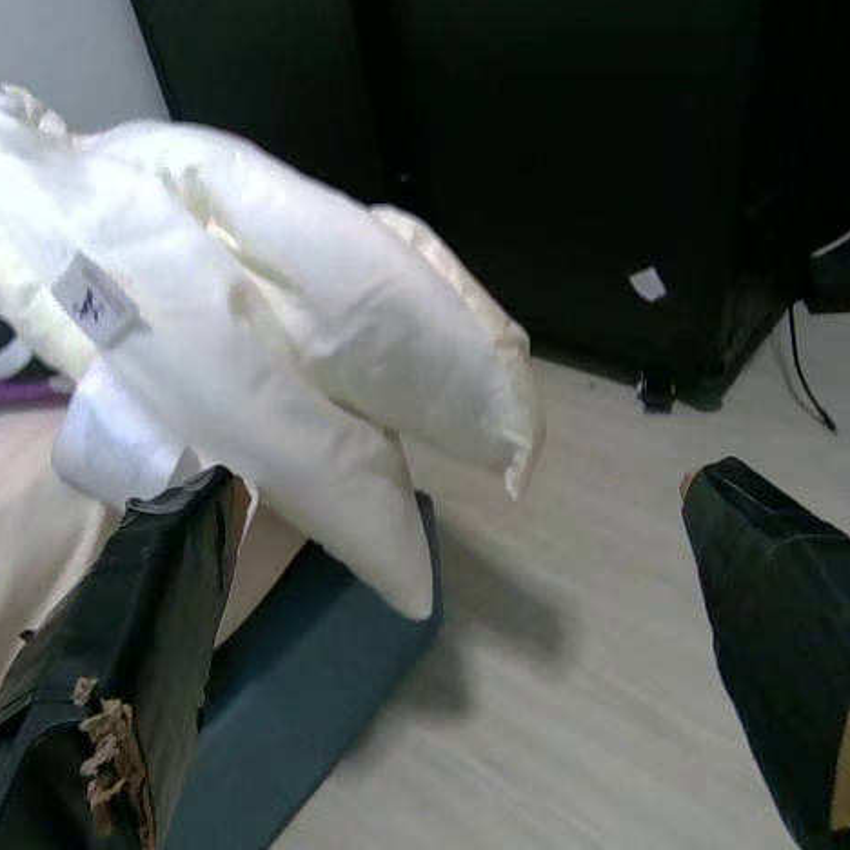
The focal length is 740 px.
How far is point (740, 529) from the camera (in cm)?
8.7
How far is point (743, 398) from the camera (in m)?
0.96
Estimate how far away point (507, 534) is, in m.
0.86
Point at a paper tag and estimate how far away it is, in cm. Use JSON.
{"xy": [93, 300], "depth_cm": 36.2}
